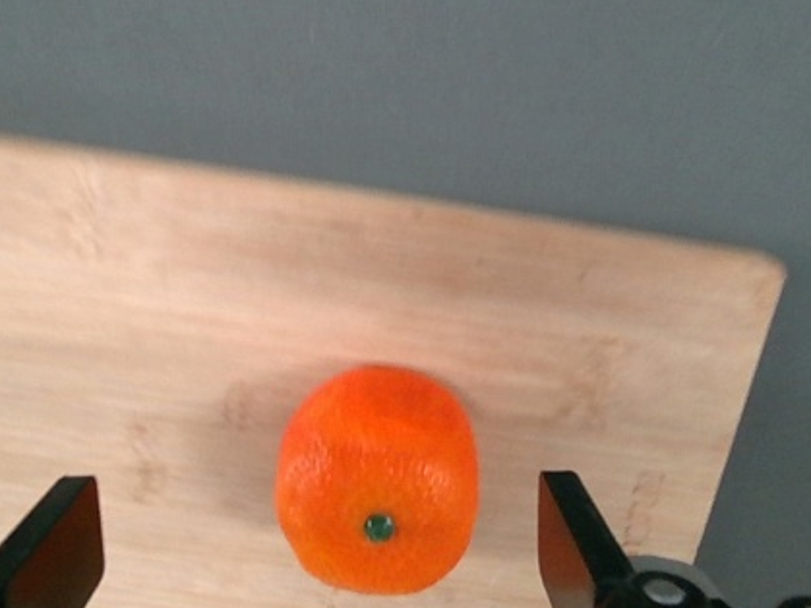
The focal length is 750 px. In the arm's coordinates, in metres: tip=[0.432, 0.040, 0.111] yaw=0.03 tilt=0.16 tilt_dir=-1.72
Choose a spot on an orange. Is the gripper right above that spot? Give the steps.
Orange: pixel (378, 471)
Spot straight below the gripper: (349, 343)
Error right in the picture: about 0.011 m
Error up in the picture: about -0.022 m
Picture right, in the arm's axes = (cos(yaw), sin(yaw)) = (cos(0.03), sin(0.03)) = (1.000, 0.030)
Picture up, in the arm's axes = (-sin(yaw), cos(yaw)) = (-0.030, 1.000)
Move = error right * picture right + error up * picture up = 0.011 * (1.000, 0.030) + (-0.022) * (-0.030, 1.000) = (0.012, -0.022) m
Goal = tip + move = (0.432, 0.040) + (0.012, -0.022) = (0.444, 0.018) m
Length of the move = sqrt(0.012^2 + (-0.022)^2) = 0.025 m
Lined up (within 0.02 m)? 0.025 >= 0.02, so no
